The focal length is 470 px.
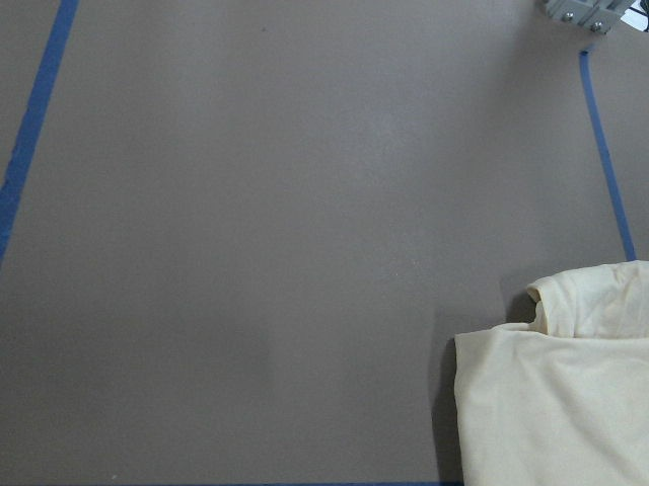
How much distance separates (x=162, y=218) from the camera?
252 millimetres

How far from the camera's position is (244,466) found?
0.726 ft

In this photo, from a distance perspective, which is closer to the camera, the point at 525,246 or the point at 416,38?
the point at 525,246

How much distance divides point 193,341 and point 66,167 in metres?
0.114

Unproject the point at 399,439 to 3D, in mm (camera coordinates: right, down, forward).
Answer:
(39, 102, 246)

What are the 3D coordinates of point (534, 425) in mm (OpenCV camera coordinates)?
(119, 102, 266)

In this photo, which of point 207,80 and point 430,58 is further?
point 430,58

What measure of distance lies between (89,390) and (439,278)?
19.8 centimetres

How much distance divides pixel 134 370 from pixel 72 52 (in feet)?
0.613

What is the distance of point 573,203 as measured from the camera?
13.62 inches

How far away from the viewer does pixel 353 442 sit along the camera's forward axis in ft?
0.785

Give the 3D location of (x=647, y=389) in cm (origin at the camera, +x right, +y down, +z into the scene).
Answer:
(20.5, 9.1, 29.8)

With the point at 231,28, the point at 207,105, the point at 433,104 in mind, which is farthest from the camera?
the point at 433,104

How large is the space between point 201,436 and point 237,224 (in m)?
0.111

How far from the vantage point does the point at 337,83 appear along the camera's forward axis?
0.321 m

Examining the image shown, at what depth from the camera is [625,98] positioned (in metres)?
0.411

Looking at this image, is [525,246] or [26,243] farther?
[525,246]

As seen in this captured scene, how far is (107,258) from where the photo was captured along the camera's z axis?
23.7cm

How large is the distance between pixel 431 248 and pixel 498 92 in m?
0.155

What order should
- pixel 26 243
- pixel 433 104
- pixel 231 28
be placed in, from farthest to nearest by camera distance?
pixel 433 104, pixel 231 28, pixel 26 243

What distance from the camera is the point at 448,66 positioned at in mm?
360

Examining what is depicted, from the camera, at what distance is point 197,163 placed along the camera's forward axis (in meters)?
0.270

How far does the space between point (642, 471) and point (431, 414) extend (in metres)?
0.135
